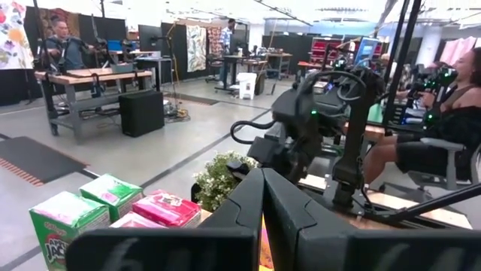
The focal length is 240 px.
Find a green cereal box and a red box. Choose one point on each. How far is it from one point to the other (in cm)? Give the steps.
Green cereal box: pixel (69, 214), depth: about 26.1 cm
Red box: pixel (166, 209), depth: about 27.8 cm
Offset across the image: about 10.1 cm
Depth offset = 27.8 - 26.1 = 1.7 cm
Total distance = sqrt(offset across the image^2 + depth offset^2) = sqrt(10.1^2 + 1.7^2) = 10.2 cm
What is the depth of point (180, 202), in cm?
29.2
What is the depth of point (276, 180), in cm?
9.0
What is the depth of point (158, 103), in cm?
368.9
